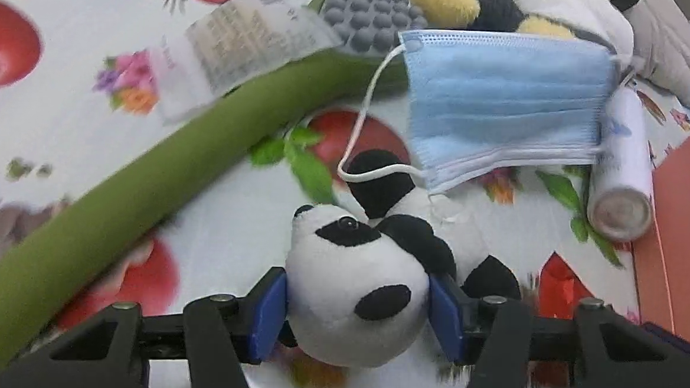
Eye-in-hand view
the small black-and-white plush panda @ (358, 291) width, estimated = 1.7 inches
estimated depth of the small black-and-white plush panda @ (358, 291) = 5.0 inches
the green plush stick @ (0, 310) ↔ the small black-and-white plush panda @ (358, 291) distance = 5.4 inches
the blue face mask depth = 9.7 inches
